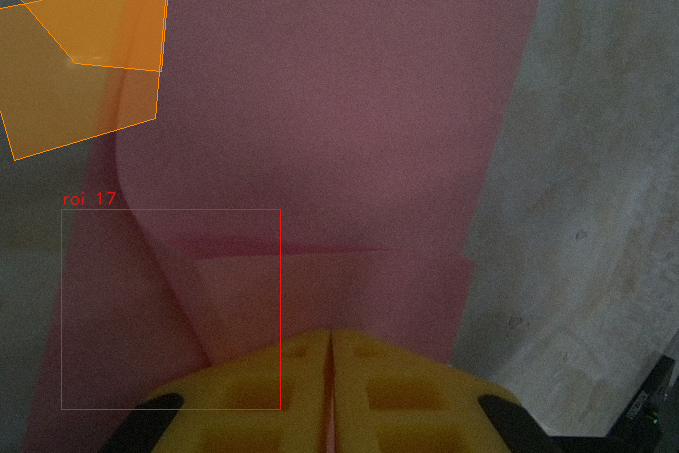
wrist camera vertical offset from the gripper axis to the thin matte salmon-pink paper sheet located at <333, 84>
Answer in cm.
up 5.4 cm
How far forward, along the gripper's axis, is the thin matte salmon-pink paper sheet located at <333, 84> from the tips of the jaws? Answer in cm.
0.9 cm
